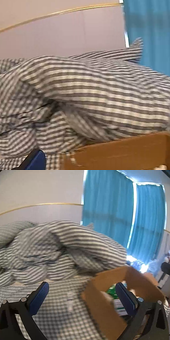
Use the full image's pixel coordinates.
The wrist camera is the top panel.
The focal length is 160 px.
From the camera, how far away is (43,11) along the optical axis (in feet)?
4.154

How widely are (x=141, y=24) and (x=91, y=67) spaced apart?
3.706 feet

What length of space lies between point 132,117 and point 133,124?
0.62 inches

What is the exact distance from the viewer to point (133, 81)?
427 mm

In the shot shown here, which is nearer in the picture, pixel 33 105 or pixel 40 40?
pixel 33 105

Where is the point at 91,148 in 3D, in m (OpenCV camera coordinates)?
(0.011, 0.140, 0.343)

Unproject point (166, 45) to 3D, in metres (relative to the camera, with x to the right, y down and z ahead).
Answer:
(0.755, -0.402, 1.395)

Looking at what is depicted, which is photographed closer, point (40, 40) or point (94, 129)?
point (94, 129)

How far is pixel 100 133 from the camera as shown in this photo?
40.8cm

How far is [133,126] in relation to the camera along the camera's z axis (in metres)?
0.344

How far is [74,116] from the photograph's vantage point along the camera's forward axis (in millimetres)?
472

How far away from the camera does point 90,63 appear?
0.483 m

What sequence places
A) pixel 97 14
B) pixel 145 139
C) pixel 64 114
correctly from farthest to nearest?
pixel 97 14 > pixel 64 114 > pixel 145 139

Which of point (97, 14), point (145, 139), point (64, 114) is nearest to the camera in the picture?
point (145, 139)

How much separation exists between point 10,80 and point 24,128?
0.192m

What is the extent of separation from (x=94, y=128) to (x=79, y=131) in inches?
2.59

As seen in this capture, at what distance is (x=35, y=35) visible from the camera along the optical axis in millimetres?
1328

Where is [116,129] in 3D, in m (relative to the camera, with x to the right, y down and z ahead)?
(0.070, 0.101, 0.357)

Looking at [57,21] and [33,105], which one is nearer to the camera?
[33,105]

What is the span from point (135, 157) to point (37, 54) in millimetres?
1246

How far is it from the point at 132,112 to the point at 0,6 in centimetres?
149.7

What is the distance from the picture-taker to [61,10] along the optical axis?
1264 mm

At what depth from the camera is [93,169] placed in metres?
0.358
